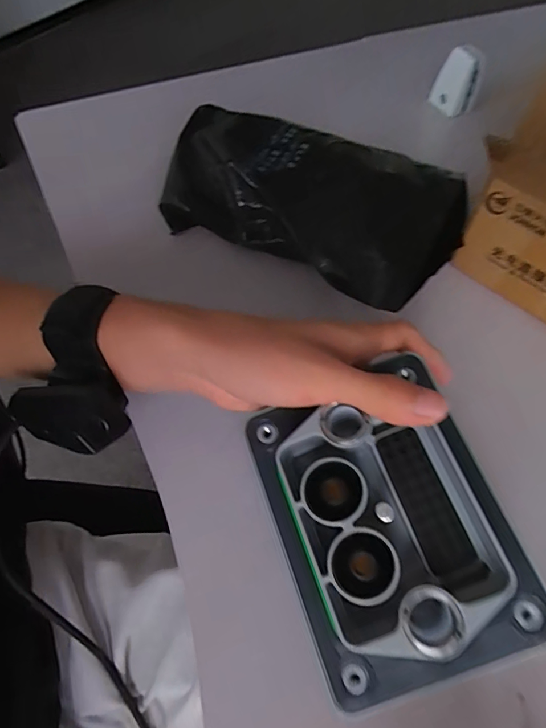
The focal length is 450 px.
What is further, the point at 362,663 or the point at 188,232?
the point at 188,232

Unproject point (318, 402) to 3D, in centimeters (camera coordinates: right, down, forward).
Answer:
(2.2, 1.8, 21.6)

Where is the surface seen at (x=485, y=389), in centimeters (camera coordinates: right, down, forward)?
(18.3, 2.2, 38.6)

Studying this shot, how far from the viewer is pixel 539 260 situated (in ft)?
1.108

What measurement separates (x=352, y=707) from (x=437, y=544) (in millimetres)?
88

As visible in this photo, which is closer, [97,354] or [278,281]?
[97,354]

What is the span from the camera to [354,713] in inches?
8.10

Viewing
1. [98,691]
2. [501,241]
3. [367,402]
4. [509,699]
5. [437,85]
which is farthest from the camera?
[437,85]

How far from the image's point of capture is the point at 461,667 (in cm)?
20.2

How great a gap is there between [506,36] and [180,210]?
616 millimetres

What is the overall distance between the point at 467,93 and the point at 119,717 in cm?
66.6

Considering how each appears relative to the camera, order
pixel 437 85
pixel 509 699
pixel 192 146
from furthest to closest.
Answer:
pixel 437 85
pixel 192 146
pixel 509 699

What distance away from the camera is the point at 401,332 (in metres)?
0.264

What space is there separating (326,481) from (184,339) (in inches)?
3.86

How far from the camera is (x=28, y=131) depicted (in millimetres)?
468

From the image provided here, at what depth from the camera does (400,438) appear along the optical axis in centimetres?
25.8

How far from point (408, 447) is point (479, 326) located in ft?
0.554

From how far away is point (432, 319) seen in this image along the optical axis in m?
0.378

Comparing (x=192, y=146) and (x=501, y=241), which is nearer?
(x=501, y=241)

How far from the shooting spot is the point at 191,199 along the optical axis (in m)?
0.382

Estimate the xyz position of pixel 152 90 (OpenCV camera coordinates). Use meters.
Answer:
(-0.137, -0.312, 0.512)

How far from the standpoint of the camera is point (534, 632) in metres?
0.204

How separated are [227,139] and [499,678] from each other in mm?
420
